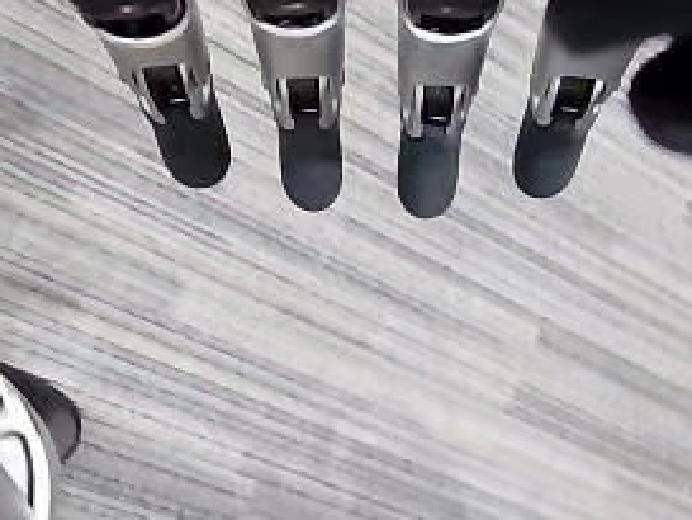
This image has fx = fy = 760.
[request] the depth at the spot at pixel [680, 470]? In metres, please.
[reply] 0.694 metres
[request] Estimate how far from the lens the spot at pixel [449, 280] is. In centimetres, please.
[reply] 65.1 centimetres
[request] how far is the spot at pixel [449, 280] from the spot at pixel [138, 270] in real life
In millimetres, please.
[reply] 250 millimetres
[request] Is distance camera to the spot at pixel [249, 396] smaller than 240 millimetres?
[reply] no
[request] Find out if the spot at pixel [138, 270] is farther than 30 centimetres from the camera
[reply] yes
